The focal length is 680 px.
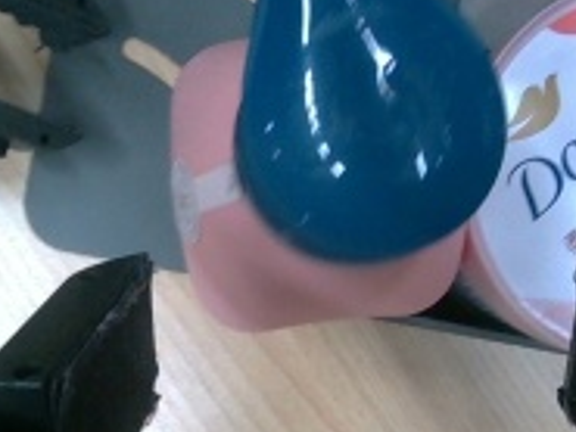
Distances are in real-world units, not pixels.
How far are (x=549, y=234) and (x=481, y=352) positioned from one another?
8.3 cm

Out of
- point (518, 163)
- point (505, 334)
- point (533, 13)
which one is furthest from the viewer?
point (505, 334)

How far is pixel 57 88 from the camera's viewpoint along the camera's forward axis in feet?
0.74

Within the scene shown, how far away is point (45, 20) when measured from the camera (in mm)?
206

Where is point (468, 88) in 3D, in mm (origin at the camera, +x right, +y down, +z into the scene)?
(27, -19, 102)

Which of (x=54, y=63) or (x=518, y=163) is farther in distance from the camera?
(x=54, y=63)

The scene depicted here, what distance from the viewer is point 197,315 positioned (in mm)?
229

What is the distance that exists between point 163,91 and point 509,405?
16.2cm

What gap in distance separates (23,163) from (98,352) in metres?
0.17

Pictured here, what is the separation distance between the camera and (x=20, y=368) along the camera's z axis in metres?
0.07

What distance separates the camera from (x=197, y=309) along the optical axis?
22.9 cm

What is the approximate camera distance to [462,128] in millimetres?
102

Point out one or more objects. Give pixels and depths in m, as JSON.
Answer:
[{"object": "blue cap", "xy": [368, 101], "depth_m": 0.100}]

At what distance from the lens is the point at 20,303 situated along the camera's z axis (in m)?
0.23

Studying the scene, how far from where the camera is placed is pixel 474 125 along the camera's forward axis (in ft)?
0.34

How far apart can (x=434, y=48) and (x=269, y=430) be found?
0.17 meters

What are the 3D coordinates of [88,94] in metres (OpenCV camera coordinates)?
(-0.066, -0.040, 0.228)

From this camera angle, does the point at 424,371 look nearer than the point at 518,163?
No
